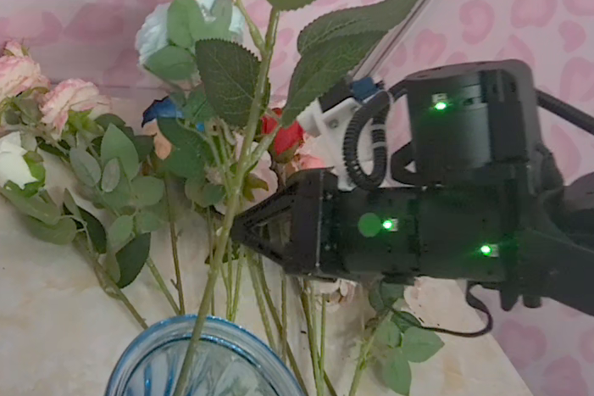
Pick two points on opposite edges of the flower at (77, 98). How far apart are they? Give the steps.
Physical size: about 6.2 cm
Opposite edges: (41, 116), (98, 89)
Apparent size = sqrt((98 - 41)^2 + (116 - 89)^2) = 63 px
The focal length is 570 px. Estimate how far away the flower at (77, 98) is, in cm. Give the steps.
Distance = focal length * physical size / apparent size = 570 * 6.2 / 63 = 56.1 cm
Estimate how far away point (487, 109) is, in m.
0.323
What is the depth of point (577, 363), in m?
0.733
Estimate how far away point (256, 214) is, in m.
0.447
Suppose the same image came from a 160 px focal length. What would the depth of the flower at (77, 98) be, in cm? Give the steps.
Distance = focal length * physical size / apparent size = 160 * 6.2 / 63 = 15.7 cm
